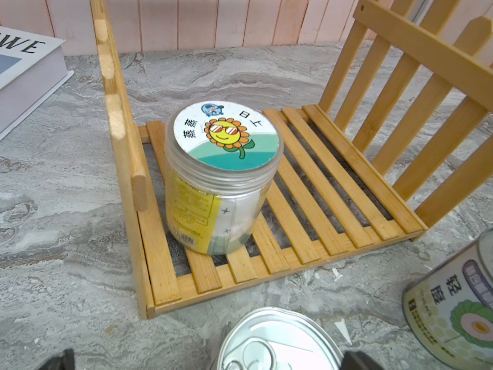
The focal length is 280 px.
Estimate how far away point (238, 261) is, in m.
0.233
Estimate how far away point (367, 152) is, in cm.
37.5
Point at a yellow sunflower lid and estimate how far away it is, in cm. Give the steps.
Position in the image: (227, 134)
Opposite edges: (175, 118), (276, 152)
Apparent size = sqrt((276 - 175)^2 + (152 - 118)^2) = 107 px
True size ≈ 7.3 cm
Distance from the camera = focal length * true size / apparent size = 280 * 7.3 / 107 = 19.1 cm
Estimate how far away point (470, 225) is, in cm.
32.0
